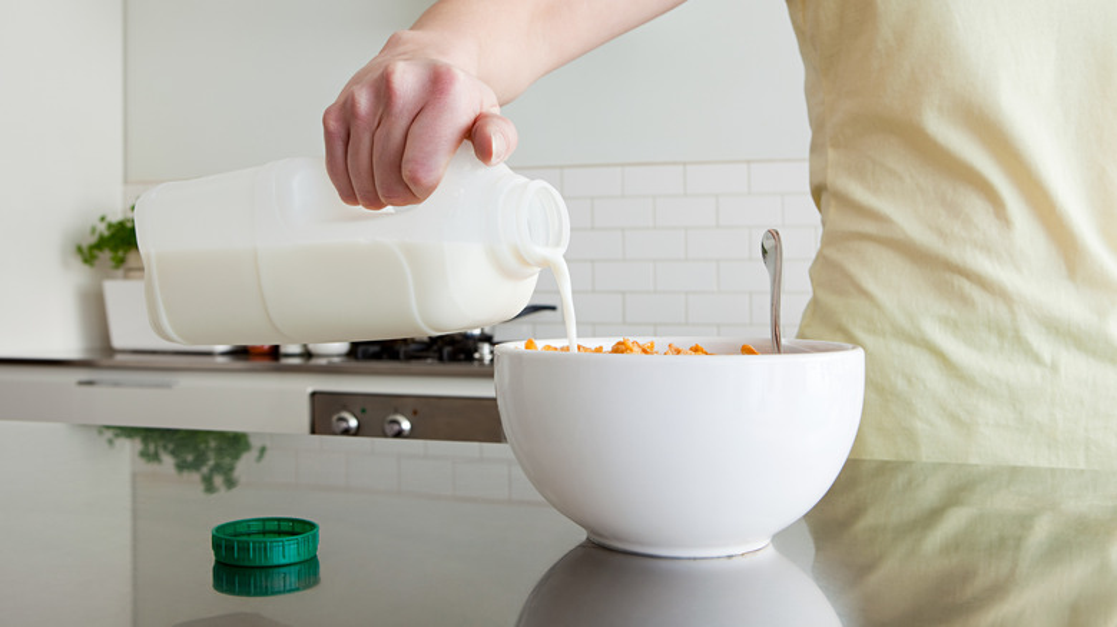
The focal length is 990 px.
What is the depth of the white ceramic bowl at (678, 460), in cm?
46.8
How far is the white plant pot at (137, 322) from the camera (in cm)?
273.0
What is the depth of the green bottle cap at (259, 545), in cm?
46.3
